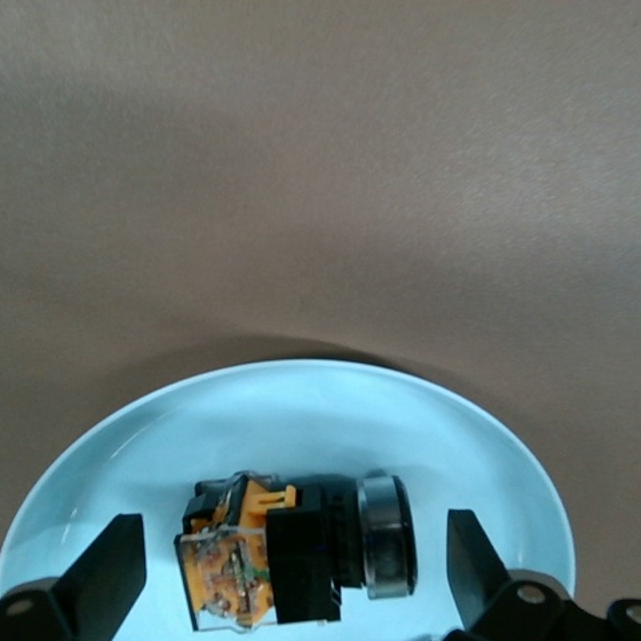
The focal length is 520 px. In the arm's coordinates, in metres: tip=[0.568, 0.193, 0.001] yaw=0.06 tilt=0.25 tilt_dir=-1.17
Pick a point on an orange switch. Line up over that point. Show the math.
Orange switch: at (289, 553)
Going straight down, the gripper lands at: (298, 522)
Offset right in the image ~ -0.003 m
Offset up in the image ~ 0.006 m, ignoring height (the point only appears below the landing spot because of the viewpoint)
Image right, in the arm's axes = (cos(yaw), sin(yaw)) = (cos(0.06), sin(0.06)) = (0.998, 0.060)
Image up, in the arm's axes = (-sin(yaw), cos(yaw)) = (-0.060, 0.998)
Move = offset right * image right + offset up * image up = -0.003 * (0.998, 0.060) + 0.006 * (-0.060, 0.998) = (-0.003, 0.006) m
Goal = tip + move = (0.568, 0.193) + (-0.003, 0.006) = (0.565, 0.199) m
Distance to move = sqrt((-0.003)**2 + 0.006**2) = 0.007 m
Lined up to begin with (within 0.02 m)? 0.007 < 0.02, so yes
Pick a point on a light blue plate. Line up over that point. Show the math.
Light blue plate: at (302, 407)
Going straight down, the gripper lands at: (298, 522)
Offset right in the image ~ 0.003 m
Offset up in the image ~ 0.037 m
Image right, in the arm's axes = (cos(yaw), sin(yaw)) = (cos(0.06), sin(0.06)) = (0.998, 0.060)
Image up, in the arm's axes = (-sin(yaw), cos(yaw)) = (-0.060, 0.998)
Move = offset right * image right + offset up * image up = 0.003 * (0.998, 0.060) + 0.037 * (-0.060, 0.998) = (0.001, 0.037) m
Goal = tip + move = (0.568, 0.193) + (0.001, 0.037) = (0.569, 0.230) m
Distance to move = sqrt(0.001**2 + 0.037**2) = 0.037 m
Lined up to begin with (within 0.02 m)? 0.037 >= 0.02, so no
